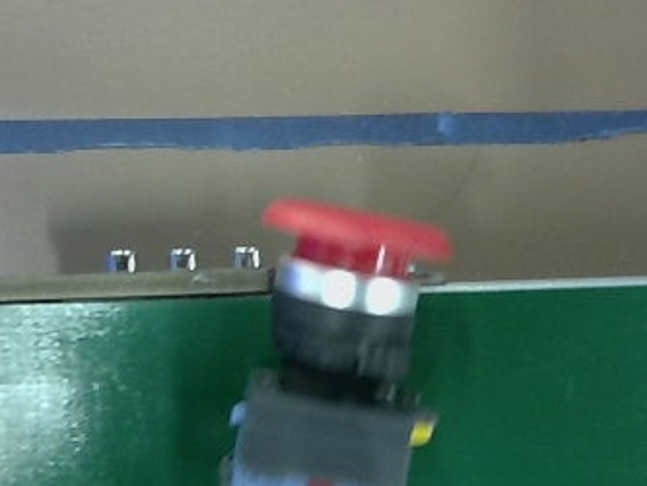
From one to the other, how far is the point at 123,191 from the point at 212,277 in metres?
0.08

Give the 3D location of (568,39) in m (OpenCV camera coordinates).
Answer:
(0.075, -0.062, 0.280)

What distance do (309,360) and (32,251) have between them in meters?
0.11

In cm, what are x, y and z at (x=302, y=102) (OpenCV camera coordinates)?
(-0.7, -4.3, 27.2)

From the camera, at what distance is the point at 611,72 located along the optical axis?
28.1 centimetres

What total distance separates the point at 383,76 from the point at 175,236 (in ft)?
0.26

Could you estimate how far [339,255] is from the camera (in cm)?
19.9

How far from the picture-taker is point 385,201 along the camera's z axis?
273mm

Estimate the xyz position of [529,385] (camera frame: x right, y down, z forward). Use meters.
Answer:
(0.047, 0.032, 0.206)

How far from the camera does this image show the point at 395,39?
10.81 inches

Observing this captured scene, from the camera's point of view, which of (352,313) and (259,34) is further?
(259,34)

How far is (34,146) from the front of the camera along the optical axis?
263mm

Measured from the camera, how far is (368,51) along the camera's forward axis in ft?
0.90

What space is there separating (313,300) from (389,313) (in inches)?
0.66

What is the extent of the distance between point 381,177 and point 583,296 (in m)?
0.08

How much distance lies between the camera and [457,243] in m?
0.28

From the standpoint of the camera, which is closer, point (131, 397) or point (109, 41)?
point (131, 397)

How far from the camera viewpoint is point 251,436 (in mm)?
193

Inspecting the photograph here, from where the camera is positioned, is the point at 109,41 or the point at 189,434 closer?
the point at 189,434

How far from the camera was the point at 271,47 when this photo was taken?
27.1 cm

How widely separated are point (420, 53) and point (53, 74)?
0.11m
